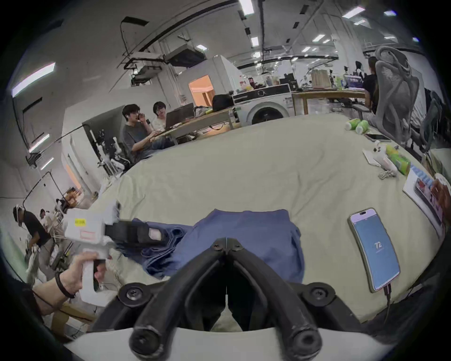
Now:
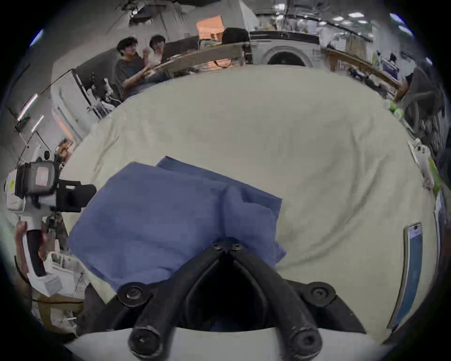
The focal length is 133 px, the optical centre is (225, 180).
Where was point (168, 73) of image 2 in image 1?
[171, 138]
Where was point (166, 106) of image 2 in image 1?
[180, 174]
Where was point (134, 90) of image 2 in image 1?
[143, 153]
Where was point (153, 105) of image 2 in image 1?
[168, 172]
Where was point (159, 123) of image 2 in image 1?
[178, 188]
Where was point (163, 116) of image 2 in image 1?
[180, 182]
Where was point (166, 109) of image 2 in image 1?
[180, 176]
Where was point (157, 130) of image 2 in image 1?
[177, 192]
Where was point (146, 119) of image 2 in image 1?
[166, 184]
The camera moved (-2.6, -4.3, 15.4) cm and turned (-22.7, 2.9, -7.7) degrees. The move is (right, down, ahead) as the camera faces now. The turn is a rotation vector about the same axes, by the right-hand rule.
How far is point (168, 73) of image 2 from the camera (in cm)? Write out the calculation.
In image 1: (171, 138)
Lens distortion: too large to triangulate
Depth ≈ 105.2 cm
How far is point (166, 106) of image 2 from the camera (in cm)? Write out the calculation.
In image 1: (180, 174)
Lens distortion: too large to triangulate
Depth ≈ 35.4 cm
